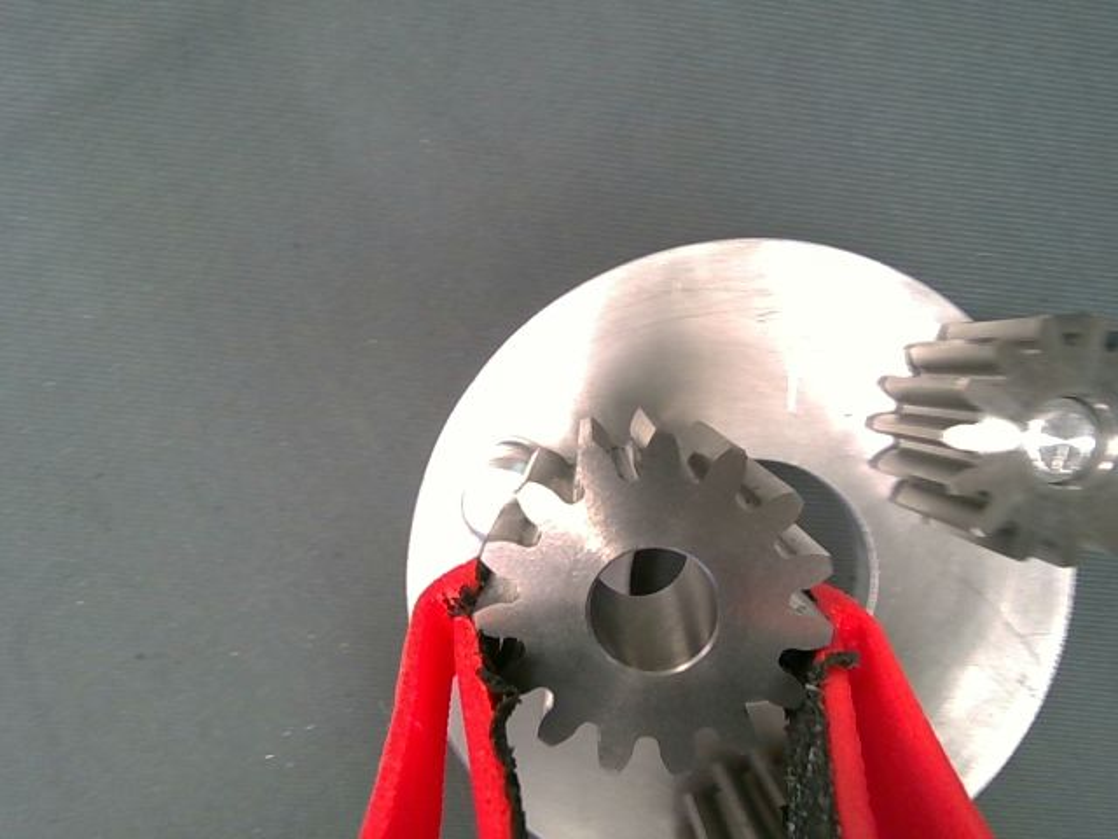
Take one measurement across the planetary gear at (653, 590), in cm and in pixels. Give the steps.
Physical size: about 4.1 cm
Edge pixels: (576, 446), (735, 743)
Apparent size = sqrt((735 - 576)^2 + (743 - 446)^2) = 337 px
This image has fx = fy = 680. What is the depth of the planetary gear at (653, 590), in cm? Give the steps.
Distance from the camera = focal length * physical size / apparent size = 680 * 4.1 / 337 = 8.3 cm
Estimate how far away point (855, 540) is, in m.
0.134
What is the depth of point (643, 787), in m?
0.123
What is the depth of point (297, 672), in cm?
13.8
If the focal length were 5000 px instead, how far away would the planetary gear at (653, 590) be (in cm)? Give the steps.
Distance from the camera = focal length * physical size / apparent size = 5000 * 4.1 / 337 = 60.8 cm
